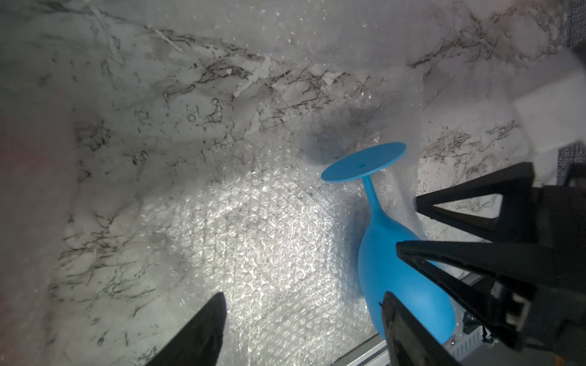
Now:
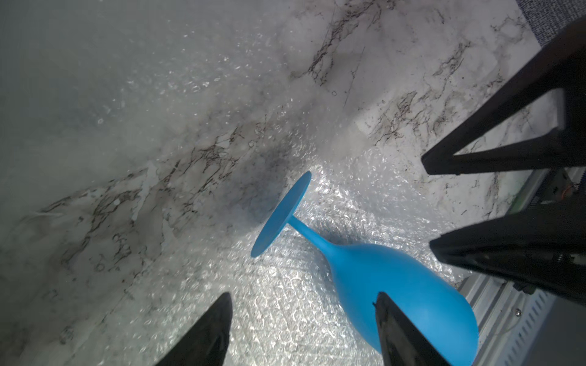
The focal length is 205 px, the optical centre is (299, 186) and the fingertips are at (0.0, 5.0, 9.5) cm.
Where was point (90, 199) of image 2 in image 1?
[210, 53]
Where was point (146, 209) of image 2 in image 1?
[248, 94]
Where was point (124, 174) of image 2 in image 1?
[244, 51]
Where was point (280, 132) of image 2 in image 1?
[370, 100]
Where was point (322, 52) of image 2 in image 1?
[427, 58]
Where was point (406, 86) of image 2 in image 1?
[466, 127]
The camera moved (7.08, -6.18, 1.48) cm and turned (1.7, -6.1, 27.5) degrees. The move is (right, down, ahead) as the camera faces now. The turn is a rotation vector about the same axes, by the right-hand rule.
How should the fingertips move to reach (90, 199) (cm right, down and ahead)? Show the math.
In image 1: (210, 53)
Lens distortion: small
With the camera's turn undone = (210, 53) rotated by (-1.7, 6.1, -27.5) degrees = (190, 115)
Parallax in x = 190 − 90 = 100 px
Pixels from centre = 190 − 299 = -109 px
Depth = (focal length × move right − pixels from centre × move ahead) ÷ parallax = (205 × 7.08 − (-109) × 1.48) ÷ 100 = (1451.4 − (-161.32)) ÷ 100 = 1612.72 ÷ 100 = 16.1 cm
Right of the camera = (x − centre x) × depth ÷ focal length = (90 − 299) × 16.1 ÷ 205 = -16.4 cm
Down from the camera = (y − centre y) × depth ÷ focal length = (199 − 186) × 16.1 ÷ 205 = 1.0 cm
From the fingertips = (right, down, depth) − fingertips = (-16.4, 1.0, 16.1) − (0.0, 5.0, 9.5) = (-16.4, -4.0, 6.6) cm
Would the fingertips close on that exact spot? no
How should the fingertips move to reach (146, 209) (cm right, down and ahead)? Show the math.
In image 1: (248, 94)
Lens distortion: small
With the camera's turn undone = (248, 94) rotated by (-1.7, 6.1, -27.5) degrees = (237, 131)
Parallax in x = 237 − 146 = 91 px
Pixels from centre = 237 − 299 = -62 px
Depth = (focal length × move right − pixels from centre × move ahead) ÷ parallax = (205 × 7.08 − (-62) × 1.48) ÷ 91 = (1451.4 − (-91.76)) ÷ 91 = 1543.16 ÷ 91 = 17.0 cm
Right of the camera = (x − centre x) × depth ÷ focal length = (146 − 299) × 17.0 ÷ 205 = -12.7 cm
Down from the camera = (y − centre y) × depth ÷ focal length = (209 − 186) × 17.0 ÷ 205 = 1.9 cm
From the fingertips = (right, down, depth) − fingertips = (-12.7, 1.9, 17.0) − (0.0, 5.0, 9.5) = (-12.7, -3.1, 7.5) cm
Would the fingertips close on that exact spot? no
